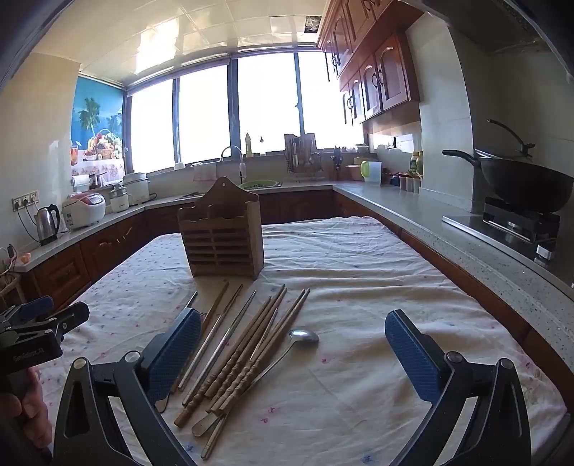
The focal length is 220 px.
range to the utensil holder at (221, 235): 37.3 cm.
the spoon at (296, 337) depth estimate: 24.2 cm.
the table at (359, 272) depth value: 38.1 cm.
the chopsticks at (248, 344) depth value: 23.3 cm.
the table at (359, 272) / the chopsticks at (248, 344) distance: 23.5 cm.
